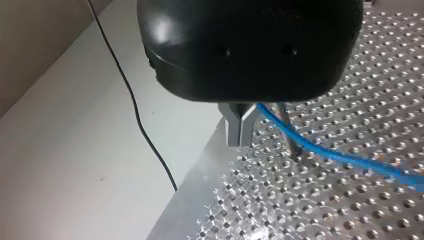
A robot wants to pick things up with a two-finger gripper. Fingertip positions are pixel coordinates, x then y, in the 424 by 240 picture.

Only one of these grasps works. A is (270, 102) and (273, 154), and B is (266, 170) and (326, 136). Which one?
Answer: A

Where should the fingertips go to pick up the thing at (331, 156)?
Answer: [[267, 126], [360, 118]]

